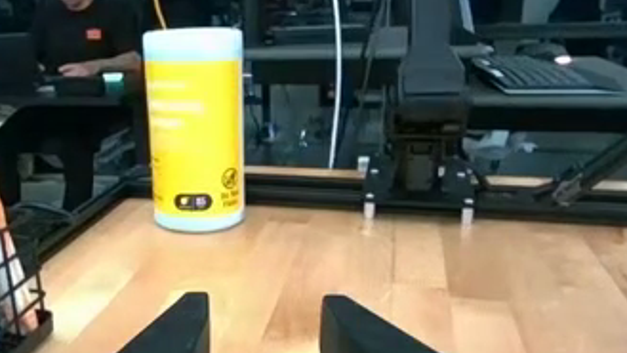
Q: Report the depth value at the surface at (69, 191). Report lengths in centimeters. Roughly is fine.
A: ~234 cm.
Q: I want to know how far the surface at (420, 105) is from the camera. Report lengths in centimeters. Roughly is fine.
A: ~69 cm.
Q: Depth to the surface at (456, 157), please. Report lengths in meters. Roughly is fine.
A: ~0.76 m.
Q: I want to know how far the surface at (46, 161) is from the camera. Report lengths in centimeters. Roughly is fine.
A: ~248 cm.
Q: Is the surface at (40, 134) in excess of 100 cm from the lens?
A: Yes.
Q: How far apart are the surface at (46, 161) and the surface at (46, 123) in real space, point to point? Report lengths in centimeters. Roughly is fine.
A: ~26 cm.
